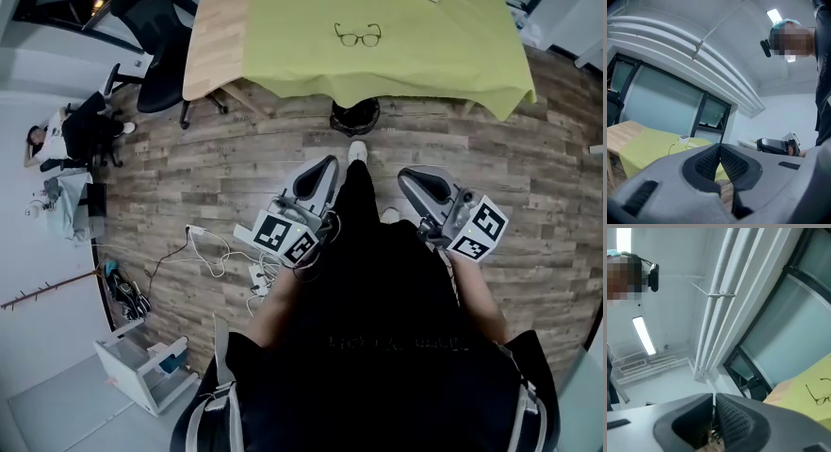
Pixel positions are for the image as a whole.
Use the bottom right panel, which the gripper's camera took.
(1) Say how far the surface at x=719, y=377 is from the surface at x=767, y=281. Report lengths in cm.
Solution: Around 239 cm, point to point.
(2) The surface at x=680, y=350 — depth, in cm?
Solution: It's 318 cm away.
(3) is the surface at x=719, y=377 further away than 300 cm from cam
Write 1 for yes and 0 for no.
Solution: 0
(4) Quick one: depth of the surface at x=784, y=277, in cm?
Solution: It's 100 cm away.
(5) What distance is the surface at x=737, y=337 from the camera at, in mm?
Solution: Estimated at 1739 mm.
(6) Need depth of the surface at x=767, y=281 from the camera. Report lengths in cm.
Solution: Maybe 97 cm.
